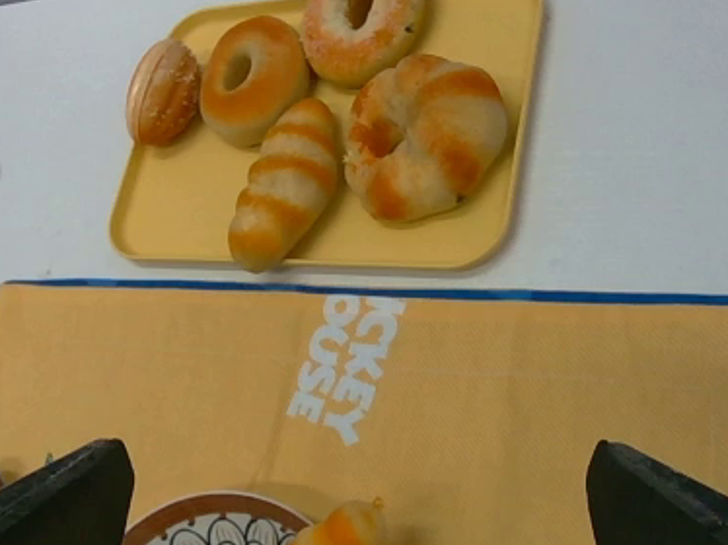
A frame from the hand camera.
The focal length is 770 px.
Query: Does the smaller bread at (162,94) come in wider than 20 millimetres?
[A] Yes
[B] No
Result: [A] Yes
Query: From what you can see on screen, is the yellow tray at (180,187) up or down from the smaller bread?
[A] up
[B] down
Result: [B] down
